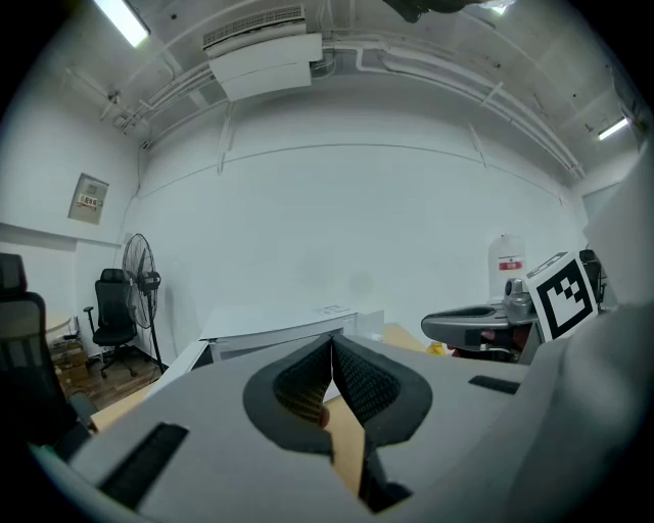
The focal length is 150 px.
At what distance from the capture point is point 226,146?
3.770 ft

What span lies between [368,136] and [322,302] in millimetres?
1406

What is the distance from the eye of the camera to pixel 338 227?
104.2 centimetres

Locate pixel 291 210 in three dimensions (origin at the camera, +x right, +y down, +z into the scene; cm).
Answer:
(-25.7, -36.2, 106.6)

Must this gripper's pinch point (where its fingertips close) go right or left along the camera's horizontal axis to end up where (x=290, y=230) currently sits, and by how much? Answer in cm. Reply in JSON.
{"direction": "left", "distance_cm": 26.6}

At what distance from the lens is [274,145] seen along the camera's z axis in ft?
3.67

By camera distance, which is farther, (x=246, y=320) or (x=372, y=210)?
(x=372, y=210)

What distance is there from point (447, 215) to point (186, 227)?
7.322ft

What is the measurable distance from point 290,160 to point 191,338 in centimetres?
177.5

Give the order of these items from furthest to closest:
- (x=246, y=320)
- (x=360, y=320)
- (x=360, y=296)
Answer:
(x=360, y=296), (x=360, y=320), (x=246, y=320)

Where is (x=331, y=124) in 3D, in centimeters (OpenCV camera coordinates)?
(3.7, -122.8, 111.3)

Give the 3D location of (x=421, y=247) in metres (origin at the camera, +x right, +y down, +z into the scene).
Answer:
(0.674, -0.096, 1.005)

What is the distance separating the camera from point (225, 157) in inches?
44.61

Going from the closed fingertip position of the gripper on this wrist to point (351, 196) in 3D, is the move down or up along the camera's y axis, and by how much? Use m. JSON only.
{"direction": "up", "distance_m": 0.517}

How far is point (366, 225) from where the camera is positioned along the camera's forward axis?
1034mm

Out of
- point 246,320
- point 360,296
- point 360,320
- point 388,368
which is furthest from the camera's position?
point 360,296

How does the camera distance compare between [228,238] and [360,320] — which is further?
[228,238]

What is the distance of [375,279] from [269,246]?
2.533ft

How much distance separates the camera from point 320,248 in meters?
1.04

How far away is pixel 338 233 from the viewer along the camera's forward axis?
3.410 ft

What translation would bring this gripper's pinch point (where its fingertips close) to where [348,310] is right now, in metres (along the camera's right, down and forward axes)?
(0.050, 0.079, 0.293)

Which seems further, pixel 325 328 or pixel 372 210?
pixel 372 210

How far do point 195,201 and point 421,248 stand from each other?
1.95 metres

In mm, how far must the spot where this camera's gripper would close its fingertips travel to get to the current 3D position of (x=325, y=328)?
248

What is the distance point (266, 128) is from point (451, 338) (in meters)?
1.84

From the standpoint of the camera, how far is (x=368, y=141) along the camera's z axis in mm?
1082

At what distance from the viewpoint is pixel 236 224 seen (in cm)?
108.0
